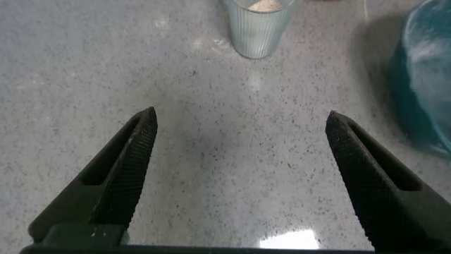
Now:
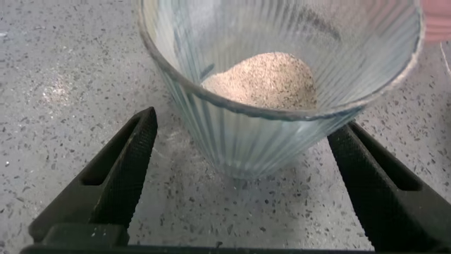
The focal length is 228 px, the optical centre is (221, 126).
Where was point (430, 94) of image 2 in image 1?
[352, 21]
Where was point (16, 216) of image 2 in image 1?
[158, 74]
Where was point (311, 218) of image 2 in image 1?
[282, 75]
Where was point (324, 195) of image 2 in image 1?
[289, 66]
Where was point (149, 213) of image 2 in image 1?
[213, 73]
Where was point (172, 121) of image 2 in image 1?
[220, 35]
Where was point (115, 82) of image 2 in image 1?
[190, 17]
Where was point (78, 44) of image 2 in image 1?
out of view
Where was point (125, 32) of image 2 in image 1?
out of view
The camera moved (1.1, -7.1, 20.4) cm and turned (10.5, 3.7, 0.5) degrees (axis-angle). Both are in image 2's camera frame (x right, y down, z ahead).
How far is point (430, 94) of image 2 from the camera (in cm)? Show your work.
In image 1: (352, 21)
Lens distortion: small
Corrected for the turn = (352, 21) rotated by (-10.5, -3.7, -0.5) degrees = (325, 70)
Shift in x = 325 - 430 = -105 px
Pixels from centre = 325 - 221 = 104 px
Depth = (focal length * move right - pixels from centre * move ahead) / shift = (228 * 1.1 - 104 * 20.4) / (-105) = (250.8 - 2121.6) / (-105) = -1870.8 / (-105) = 17.8 cm
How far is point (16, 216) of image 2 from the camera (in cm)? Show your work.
In image 1: (158, 74)
Lens distortion: small
Corrected for the turn = (158, 74) rotated by (-10.5, -3.7, -0.5) degrees = (143, 117)
Shift in x = 143 - 16 = 127 px
Pixels from centre = 143 - 221 = -78 px
Depth = (focal length * move right - pixels from centre * move ahead) / shift = (228 * 1.1 - (-78) * 20.4) / 127 = (250.8 - (-1591.2)) / 127 = 1842 / 127 = 14.5 cm
